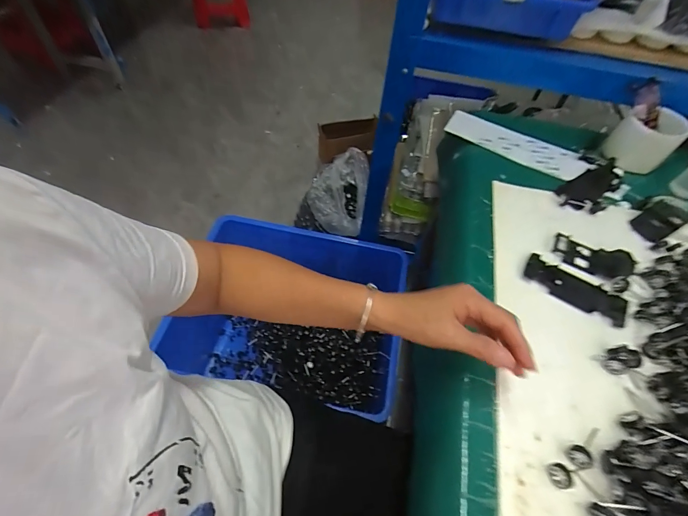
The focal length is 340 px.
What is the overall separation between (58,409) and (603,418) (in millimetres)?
457

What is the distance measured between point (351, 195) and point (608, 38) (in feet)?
2.693

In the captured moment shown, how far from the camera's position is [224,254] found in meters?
0.381

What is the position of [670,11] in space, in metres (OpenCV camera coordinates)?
(0.541, -0.408, 0.556)

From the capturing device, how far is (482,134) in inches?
23.07

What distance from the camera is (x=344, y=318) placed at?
36.1 cm

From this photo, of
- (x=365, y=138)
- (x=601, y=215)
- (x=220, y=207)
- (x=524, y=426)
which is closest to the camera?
(x=524, y=426)

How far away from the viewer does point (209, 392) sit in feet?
1.333

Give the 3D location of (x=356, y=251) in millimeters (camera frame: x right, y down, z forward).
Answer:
(39, -19, 1020)

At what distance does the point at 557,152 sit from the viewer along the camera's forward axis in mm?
578

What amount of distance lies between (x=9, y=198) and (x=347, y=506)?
0.547 meters

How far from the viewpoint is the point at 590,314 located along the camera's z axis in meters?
0.407

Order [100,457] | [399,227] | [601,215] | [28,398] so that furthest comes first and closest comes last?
[399,227] > [601,215] > [100,457] > [28,398]

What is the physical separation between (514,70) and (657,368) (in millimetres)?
517

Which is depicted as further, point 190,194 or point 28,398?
point 190,194

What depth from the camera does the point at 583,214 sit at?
0.501 meters

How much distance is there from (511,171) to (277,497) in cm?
57.1

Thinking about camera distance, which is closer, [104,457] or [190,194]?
[104,457]

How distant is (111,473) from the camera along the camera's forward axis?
19.1 cm

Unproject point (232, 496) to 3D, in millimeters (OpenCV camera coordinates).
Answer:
(-105, 226, 319)

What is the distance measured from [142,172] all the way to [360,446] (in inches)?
68.57

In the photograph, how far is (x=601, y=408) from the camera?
35.2cm

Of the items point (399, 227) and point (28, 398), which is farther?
point (399, 227)
